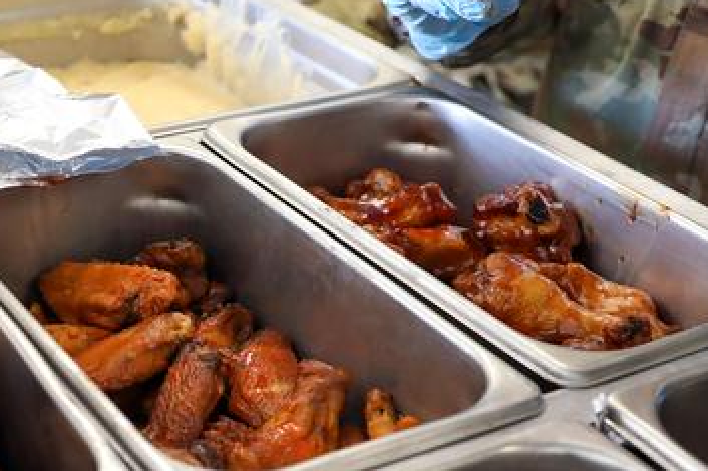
Estimate how far from the lens the barbecue chicken wing at pixel (x=546, y=307) is. Answer: approx. 30.4 inches
What's the range from the camera to the metal serving pan at pixel (x=486, y=169)? Answer: approx. 36.0 inches
Is the surface at (x=247, y=13) nearer the camera than the surface at (x=498, y=459), or is it the reverse? Answer: the surface at (x=498, y=459)
Tell me the distance between the camera and the surface at (x=664, y=141). Answer: approx. 39.6 inches
Is the camera more than 57 inches away from the surface at (x=474, y=177)? Return a boolean. Answer: false
Give me the direct distance from the barbecue chicken wing at pixel (x=546, y=307) to the metal serving pan at pixel (x=486, y=169). Answer: approx. 6.5 inches
